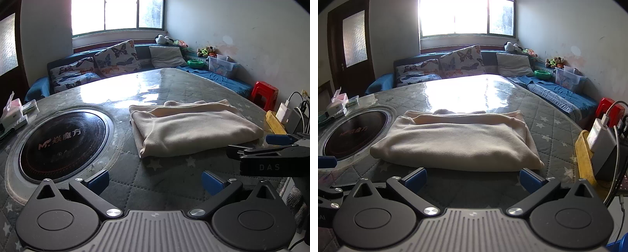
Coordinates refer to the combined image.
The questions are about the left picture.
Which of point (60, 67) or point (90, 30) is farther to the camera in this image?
point (90, 30)

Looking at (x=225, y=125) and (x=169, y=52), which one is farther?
(x=169, y=52)

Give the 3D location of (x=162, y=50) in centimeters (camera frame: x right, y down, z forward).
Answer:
(10.1, -138.6, 204.2)

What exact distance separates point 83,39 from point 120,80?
7.397 ft

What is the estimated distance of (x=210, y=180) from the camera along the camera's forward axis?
11.3 centimetres

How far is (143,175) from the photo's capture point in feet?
0.668

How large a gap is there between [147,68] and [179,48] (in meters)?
0.814

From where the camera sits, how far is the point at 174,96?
42.1 cm

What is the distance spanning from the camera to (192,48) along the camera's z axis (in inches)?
92.05

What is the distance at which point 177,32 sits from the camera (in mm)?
2456

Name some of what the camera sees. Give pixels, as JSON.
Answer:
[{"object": "round black glass cooktop", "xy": [62, 143]}]

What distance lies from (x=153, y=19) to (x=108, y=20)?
1041 mm

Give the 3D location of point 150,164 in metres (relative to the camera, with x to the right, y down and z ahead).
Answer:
(-0.008, 0.045, 0.220)

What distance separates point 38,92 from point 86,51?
3.429ft

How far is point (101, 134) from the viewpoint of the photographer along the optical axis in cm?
27.7

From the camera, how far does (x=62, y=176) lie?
7.57 inches

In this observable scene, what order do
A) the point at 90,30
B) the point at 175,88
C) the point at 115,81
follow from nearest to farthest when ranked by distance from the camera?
the point at 175,88 < the point at 115,81 < the point at 90,30

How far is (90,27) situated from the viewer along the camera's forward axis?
1.901m
